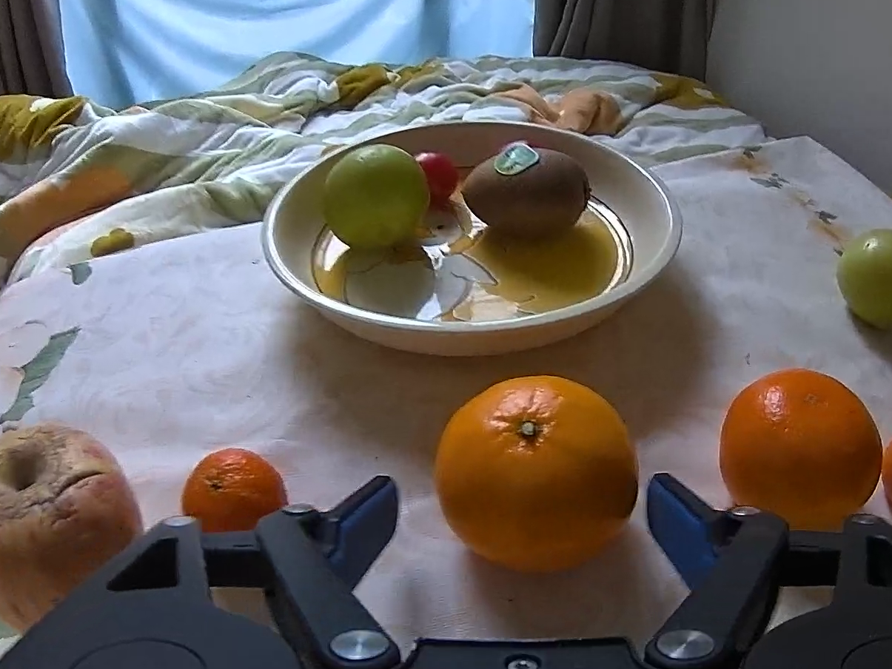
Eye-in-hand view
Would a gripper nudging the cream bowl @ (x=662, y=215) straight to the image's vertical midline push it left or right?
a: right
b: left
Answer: b
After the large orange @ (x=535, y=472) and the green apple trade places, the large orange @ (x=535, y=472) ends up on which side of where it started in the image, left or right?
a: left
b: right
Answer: a
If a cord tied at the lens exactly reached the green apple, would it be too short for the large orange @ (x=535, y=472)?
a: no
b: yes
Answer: a
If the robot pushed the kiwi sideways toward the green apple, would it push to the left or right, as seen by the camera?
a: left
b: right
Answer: a
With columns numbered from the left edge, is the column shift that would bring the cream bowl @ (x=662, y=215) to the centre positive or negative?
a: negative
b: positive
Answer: a
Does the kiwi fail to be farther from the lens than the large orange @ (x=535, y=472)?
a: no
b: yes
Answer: a
